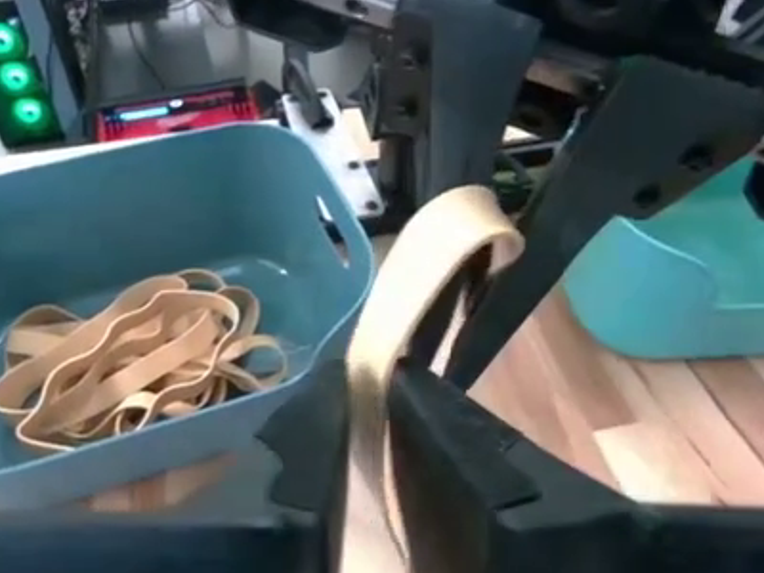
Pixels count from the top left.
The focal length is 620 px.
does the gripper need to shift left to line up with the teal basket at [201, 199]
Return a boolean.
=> true
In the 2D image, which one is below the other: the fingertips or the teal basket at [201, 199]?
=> the fingertips
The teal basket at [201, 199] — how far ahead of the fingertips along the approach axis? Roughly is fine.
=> 13 inches
